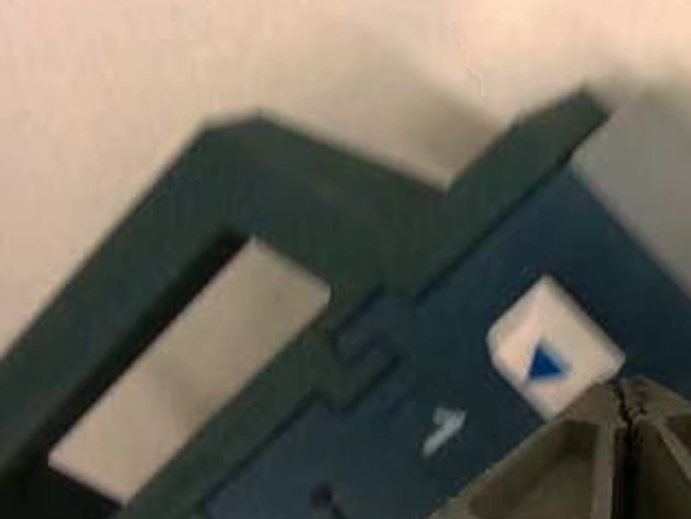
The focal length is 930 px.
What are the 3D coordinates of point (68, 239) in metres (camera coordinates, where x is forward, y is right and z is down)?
(0.293, -0.076, -0.006)

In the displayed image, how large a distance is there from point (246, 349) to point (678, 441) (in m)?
0.189

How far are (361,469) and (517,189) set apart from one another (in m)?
0.060

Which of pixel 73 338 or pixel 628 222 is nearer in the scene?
pixel 628 222

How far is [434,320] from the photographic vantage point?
162 millimetres

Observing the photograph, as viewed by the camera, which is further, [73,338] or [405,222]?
[73,338]

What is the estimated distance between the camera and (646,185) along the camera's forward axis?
143 mm

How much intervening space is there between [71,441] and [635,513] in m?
0.226

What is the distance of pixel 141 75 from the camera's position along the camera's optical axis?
272 mm

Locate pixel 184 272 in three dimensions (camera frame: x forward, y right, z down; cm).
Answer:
(18.0, -2.8, 0.2)

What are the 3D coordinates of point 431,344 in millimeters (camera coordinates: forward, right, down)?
(163, 15, 15)

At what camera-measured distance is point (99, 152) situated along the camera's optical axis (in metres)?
0.282

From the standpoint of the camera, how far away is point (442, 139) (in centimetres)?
24.4

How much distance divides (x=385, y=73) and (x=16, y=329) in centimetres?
14.1

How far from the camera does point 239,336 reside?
282 mm

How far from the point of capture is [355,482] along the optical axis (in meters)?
0.176

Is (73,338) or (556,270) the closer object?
(556,270)

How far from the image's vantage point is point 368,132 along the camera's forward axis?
9.88 inches

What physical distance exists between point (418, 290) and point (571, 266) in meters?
0.027

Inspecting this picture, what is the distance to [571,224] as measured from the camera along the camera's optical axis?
14.8 centimetres

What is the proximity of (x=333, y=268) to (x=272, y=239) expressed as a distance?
12mm
